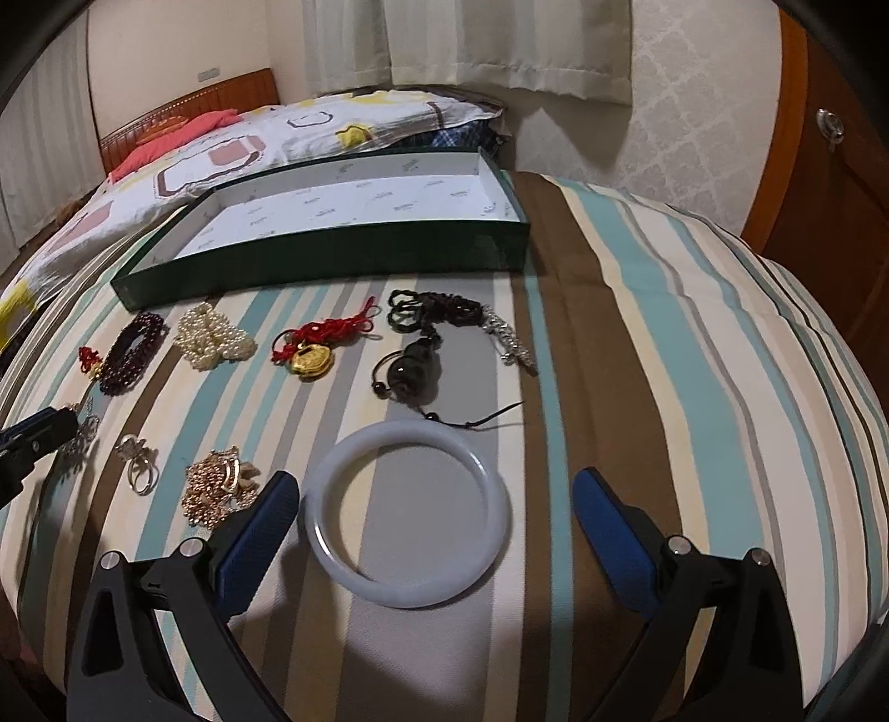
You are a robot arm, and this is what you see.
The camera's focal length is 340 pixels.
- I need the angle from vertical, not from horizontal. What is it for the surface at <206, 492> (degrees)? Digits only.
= 82
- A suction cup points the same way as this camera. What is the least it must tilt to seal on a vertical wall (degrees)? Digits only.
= 48
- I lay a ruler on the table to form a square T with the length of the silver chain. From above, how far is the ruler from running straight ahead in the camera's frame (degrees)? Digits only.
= 61
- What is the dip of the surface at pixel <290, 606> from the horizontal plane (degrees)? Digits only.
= 0
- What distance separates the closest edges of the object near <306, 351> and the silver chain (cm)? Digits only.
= 5.3
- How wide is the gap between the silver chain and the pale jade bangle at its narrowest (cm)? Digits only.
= 4.5
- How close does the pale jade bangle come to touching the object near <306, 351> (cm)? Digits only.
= 3.9
